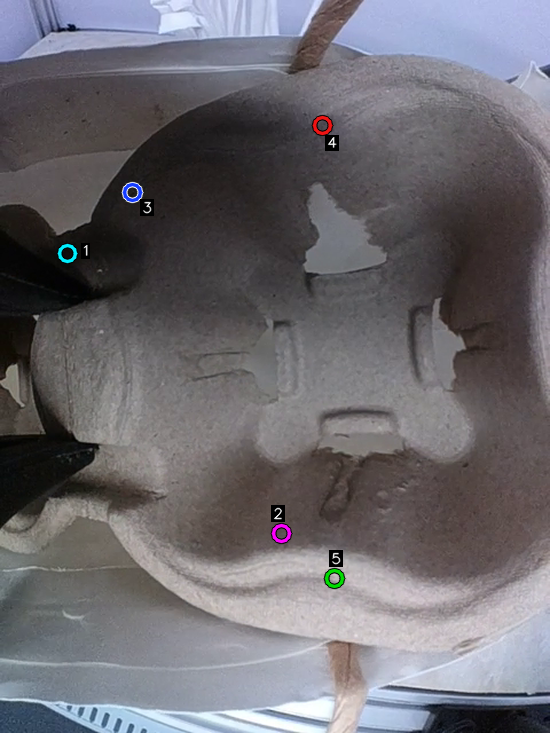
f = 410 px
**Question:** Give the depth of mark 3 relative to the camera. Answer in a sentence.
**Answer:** I'd say 8.0cm.

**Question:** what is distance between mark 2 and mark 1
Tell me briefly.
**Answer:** Estimated: 7.6cm.

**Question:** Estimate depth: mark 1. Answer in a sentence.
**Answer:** The camera is 8.0cm from mark 1.

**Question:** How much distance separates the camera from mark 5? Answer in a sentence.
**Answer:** The camera is 6.7cm from mark 5.

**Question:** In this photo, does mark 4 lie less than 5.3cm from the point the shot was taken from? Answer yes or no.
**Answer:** No.

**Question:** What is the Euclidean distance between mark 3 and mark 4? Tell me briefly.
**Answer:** Straight line: 4.3cm.

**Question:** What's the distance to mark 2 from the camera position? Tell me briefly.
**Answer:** 7.7cm or so.

